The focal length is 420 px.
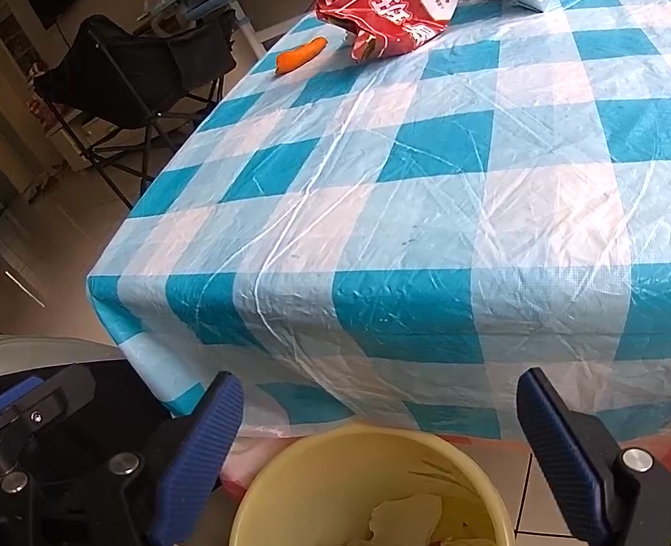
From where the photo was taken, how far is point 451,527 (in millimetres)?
424

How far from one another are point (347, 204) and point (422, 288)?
0.07m

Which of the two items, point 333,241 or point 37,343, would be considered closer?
point 333,241

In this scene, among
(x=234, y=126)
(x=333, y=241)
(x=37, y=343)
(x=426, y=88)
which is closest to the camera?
(x=333, y=241)

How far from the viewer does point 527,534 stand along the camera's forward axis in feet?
1.26

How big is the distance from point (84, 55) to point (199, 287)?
3.466 feet

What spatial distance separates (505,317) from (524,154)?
0.257 ft

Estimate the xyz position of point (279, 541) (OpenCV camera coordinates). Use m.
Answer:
(-0.056, 0.238, 0.319)

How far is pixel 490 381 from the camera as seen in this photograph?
0.18 metres

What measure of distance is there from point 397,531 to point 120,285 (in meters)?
0.41

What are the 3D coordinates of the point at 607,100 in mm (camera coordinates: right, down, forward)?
(136, -89, 167)

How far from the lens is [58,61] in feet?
7.11

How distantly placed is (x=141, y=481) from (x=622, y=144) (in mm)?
204

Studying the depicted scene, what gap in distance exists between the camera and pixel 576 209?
0.443 ft

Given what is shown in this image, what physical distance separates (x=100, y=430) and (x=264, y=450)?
147 millimetres

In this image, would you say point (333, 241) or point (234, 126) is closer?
point (333, 241)

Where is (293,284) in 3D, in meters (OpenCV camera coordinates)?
(-0.018, 0.005, 0.176)

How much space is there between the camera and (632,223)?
0.12 metres

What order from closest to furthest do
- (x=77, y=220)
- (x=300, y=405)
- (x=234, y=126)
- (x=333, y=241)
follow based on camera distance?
(x=333, y=241)
(x=300, y=405)
(x=234, y=126)
(x=77, y=220)

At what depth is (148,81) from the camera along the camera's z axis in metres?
0.97

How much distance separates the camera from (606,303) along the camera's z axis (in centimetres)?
11.7

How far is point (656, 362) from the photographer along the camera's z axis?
0.432ft

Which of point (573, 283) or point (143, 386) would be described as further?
point (143, 386)
